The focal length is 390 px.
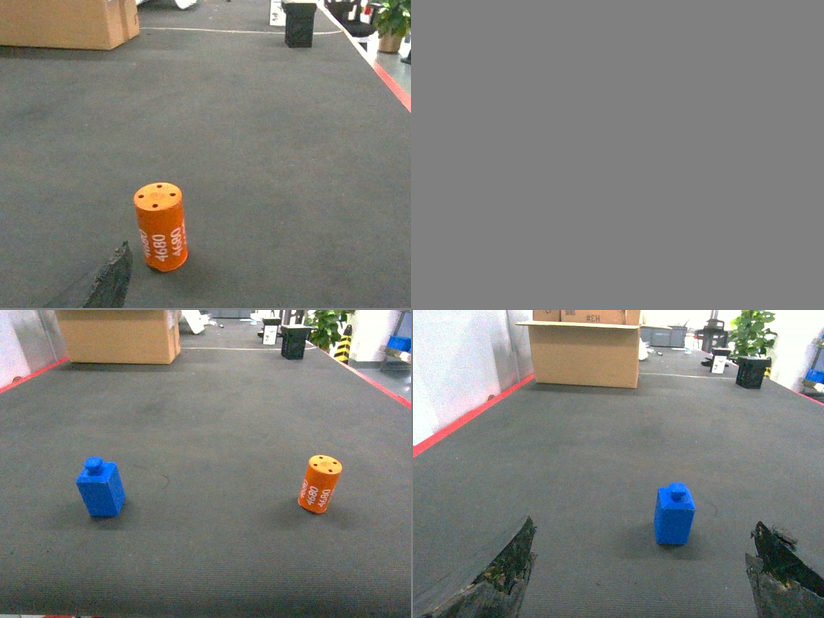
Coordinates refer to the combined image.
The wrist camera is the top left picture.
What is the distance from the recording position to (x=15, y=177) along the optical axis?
1.872ft

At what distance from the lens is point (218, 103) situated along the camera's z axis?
82.1 cm

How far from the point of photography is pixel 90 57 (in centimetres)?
114.8

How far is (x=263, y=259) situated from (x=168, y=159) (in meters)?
0.256

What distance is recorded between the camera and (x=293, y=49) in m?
1.228

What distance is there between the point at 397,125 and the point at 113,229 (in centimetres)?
54.9

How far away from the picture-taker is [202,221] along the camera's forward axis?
1.514 ft

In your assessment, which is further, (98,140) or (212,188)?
(98,140)

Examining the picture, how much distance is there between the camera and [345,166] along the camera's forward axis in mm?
573

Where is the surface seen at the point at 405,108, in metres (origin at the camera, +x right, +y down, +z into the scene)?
(0.419, -0.096, 0.786)

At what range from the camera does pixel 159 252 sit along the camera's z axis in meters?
0.377

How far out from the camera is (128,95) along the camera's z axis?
0.869 metres

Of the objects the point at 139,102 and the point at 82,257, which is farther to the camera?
the point at 139,102

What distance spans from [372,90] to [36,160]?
71.2 centimetres

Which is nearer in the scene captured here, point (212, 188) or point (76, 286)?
point (76, 286)

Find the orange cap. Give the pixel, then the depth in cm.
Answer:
(160, 227), 36.2 cm

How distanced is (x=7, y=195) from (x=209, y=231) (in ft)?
0.900

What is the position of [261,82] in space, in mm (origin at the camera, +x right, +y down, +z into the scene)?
(136, -169, 936)
